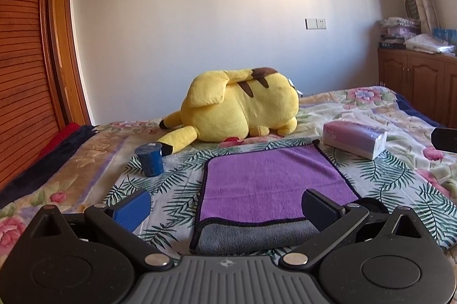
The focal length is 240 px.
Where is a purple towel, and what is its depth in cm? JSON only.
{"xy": [267, 182], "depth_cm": 45.3}
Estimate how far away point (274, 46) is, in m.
1.629
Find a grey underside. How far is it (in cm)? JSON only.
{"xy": [251, 236], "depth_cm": 30.6}
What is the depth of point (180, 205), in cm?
42.3
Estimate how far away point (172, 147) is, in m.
0.647
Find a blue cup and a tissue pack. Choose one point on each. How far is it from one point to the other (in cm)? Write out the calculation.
Blue cup: at (149, 159), depth ≈ 51.8 cm
Tissue pack: at (354, 139), depth ≈ 50.2 cm
Gap in the image plane ≈ 48.3 cm
Depth gap = 51.8 - 50.2 = 1.6 cm
Straight-line distance = √(gap in the image plane² + depth gap²) = √(48.3² + 1.6²) = 48.3 cm
